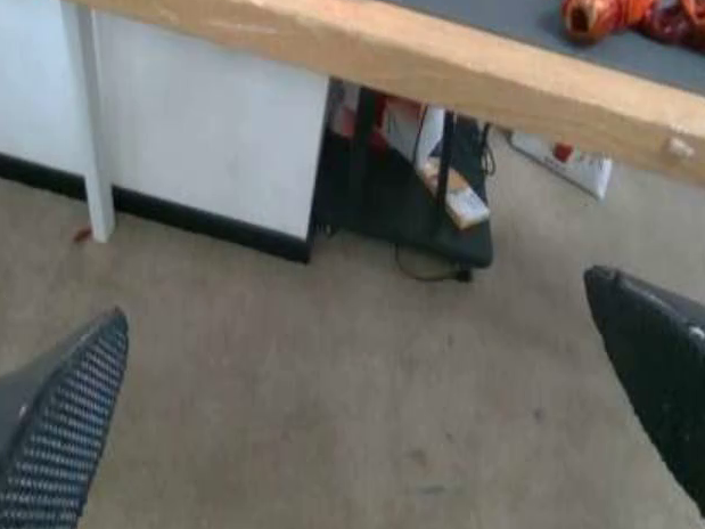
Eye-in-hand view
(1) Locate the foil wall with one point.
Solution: Not in this picture
